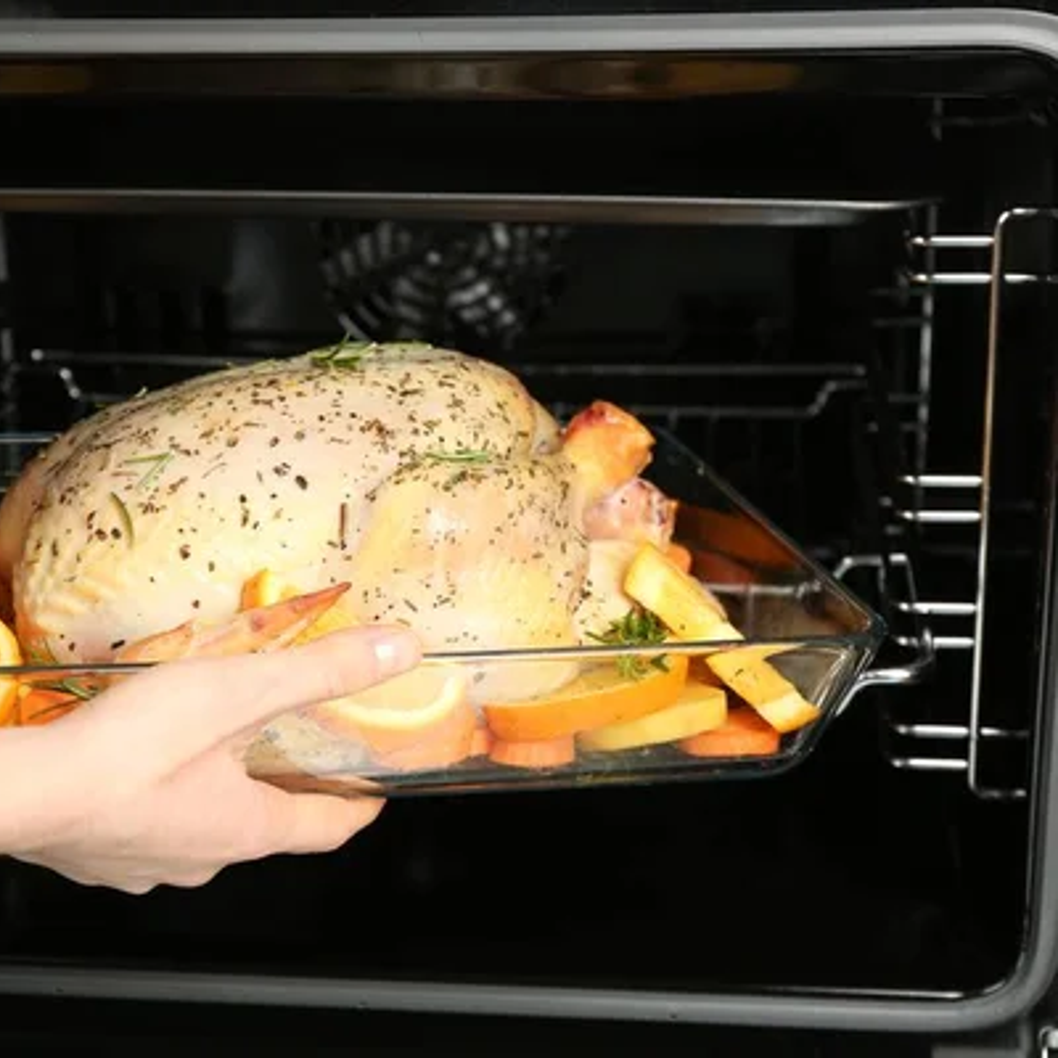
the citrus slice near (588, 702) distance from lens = 1.17m
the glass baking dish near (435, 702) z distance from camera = 1.16m
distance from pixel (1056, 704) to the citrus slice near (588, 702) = 0.18m
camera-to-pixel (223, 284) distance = 1.49m
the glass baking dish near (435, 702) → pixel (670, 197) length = 0.25m
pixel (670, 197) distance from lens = 1.29m
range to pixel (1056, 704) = 1.22m
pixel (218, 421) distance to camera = 1.23m
